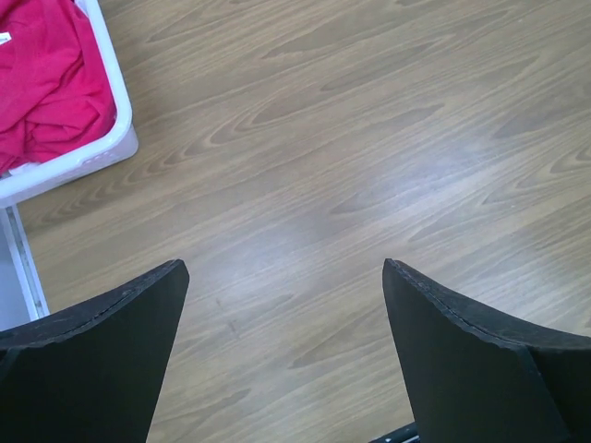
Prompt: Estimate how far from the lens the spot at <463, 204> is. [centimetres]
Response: 42.1 centimetres or so.

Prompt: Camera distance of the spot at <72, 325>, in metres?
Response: I'd say 0.082 metres.

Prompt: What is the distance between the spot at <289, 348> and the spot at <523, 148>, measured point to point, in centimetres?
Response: approx 36.3 centimetres

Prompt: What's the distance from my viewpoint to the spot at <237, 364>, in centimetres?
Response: Maybe 40.5 centimetres.

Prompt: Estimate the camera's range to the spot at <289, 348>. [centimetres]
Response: Depth: 40.5 centimetres.

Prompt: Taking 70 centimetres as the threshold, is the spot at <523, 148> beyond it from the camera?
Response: no

